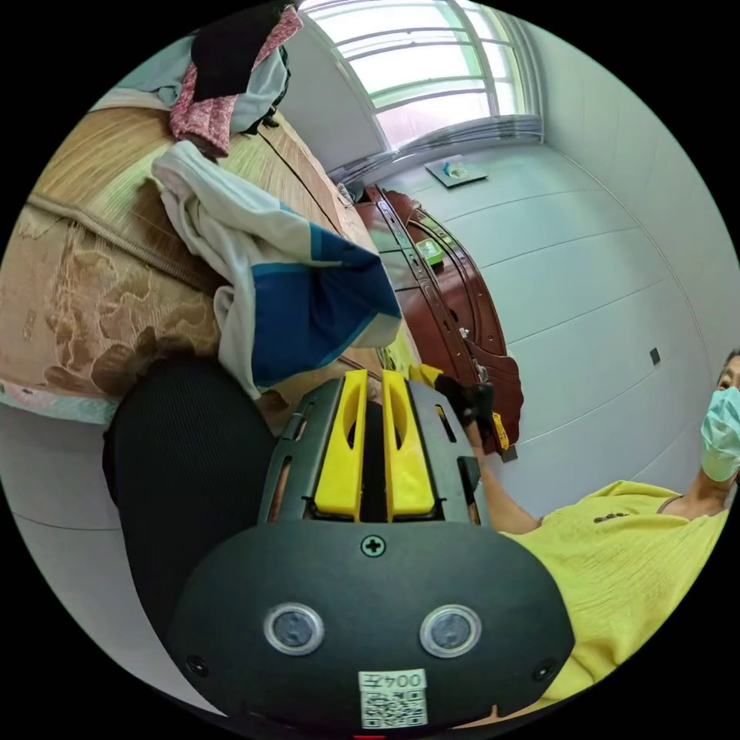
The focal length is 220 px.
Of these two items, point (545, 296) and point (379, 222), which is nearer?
point (545, 296)

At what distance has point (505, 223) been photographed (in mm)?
1394

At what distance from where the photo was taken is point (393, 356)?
2.462ft

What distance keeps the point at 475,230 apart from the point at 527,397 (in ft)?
4.605

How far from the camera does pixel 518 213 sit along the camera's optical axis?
1354 mm

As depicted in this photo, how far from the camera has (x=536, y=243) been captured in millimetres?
1270

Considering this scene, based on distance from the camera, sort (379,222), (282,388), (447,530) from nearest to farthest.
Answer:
(447,530)
(282,388)
(379,222)

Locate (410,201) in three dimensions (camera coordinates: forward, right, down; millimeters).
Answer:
(1711, 351, -1705)

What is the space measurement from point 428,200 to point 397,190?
45.8 cm

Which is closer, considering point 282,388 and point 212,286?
point 212,286

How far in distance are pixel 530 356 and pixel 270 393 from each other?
58.08 inches

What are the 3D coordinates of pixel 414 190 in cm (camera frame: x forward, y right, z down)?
(179.9, 42.5, -198.6)

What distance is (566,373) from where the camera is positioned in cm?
107.3

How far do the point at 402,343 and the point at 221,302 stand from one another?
87.2 cm

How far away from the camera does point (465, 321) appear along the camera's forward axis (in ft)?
4.347

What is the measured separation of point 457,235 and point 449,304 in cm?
73.9

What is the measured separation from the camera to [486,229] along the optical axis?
1.450m

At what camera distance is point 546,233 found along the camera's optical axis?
48.86 inches

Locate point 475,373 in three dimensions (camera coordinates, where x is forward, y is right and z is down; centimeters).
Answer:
(111.1, 55.4, -1.1)

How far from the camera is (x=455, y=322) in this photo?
4.283 feet

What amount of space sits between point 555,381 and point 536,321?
42.3cm

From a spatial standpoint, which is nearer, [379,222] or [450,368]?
[450,368]

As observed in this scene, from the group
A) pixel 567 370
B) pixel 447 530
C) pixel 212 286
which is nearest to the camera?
pixel 447 530
